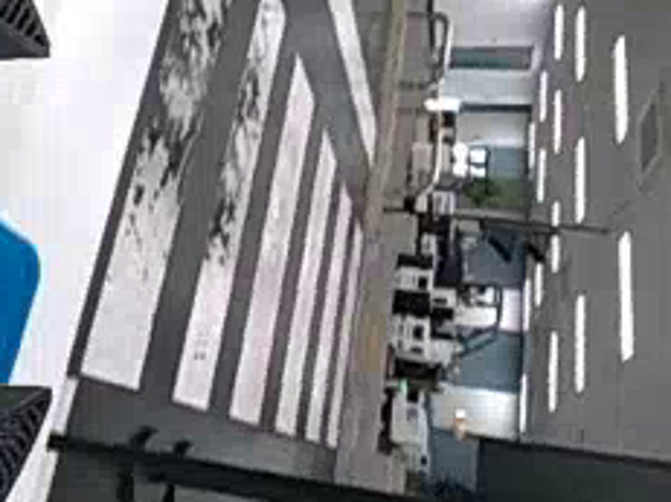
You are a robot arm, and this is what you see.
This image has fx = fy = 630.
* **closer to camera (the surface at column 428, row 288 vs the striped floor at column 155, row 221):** the striped floor at column 155, row 221
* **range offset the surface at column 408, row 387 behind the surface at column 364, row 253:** 8 ft
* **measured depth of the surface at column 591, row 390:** 25 ft
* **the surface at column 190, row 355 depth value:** 9 ft
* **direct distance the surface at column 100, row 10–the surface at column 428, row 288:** 31 ft
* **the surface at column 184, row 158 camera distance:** 8 ft
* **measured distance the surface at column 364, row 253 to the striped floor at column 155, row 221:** 16 ft
